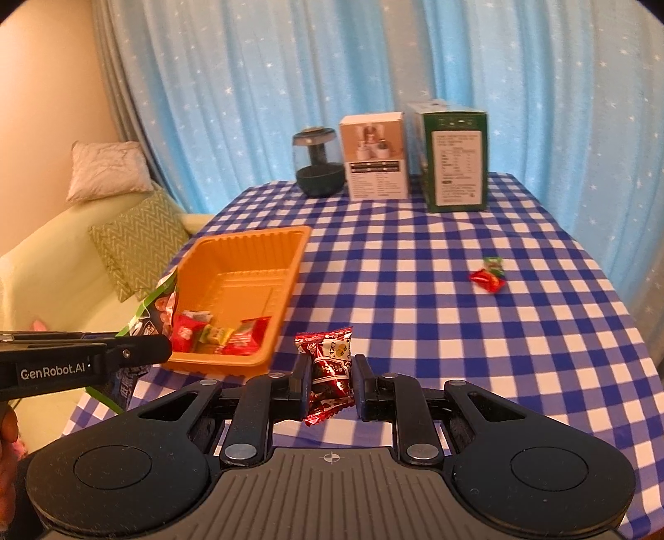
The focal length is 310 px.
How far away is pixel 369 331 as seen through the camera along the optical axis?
38.2 cm

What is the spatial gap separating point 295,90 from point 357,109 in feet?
0.715

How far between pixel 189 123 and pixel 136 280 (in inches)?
28.46

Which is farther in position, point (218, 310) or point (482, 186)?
point (482, 186)

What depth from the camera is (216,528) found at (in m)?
0.036

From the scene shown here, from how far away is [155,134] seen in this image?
1213 mm

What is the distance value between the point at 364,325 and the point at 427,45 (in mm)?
720

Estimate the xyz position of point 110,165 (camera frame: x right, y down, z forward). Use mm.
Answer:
(-1041, -579, 1111)

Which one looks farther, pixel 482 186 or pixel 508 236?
pixel 482 186

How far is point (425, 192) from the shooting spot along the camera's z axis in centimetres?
61.0

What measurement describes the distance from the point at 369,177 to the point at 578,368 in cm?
55.3

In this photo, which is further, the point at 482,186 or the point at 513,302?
the point at 482,186

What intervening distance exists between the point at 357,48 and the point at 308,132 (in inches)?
15.26

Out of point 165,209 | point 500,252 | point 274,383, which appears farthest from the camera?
point 165,209

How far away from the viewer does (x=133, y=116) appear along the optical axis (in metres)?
1.153

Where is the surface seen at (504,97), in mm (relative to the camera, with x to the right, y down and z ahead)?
(451, -494, 605)

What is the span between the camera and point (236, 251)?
0.520 m

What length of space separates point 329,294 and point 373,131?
0.374 m

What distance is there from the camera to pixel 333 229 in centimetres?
59.6

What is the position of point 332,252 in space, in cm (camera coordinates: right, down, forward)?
(0.2, -6.1, 53.4)

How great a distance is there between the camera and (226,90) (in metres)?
0.939

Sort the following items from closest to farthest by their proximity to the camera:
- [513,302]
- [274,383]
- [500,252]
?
[274,383]
[513,302]
[500,252]

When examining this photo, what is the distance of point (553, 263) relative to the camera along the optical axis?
0.411 meters
